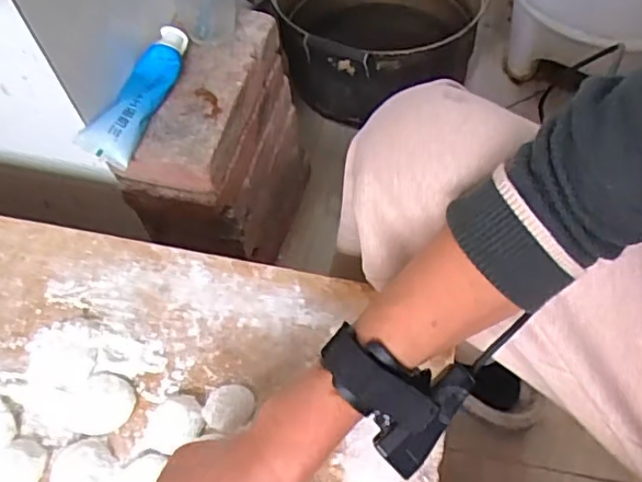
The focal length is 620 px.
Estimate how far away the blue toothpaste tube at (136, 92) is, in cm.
63.7
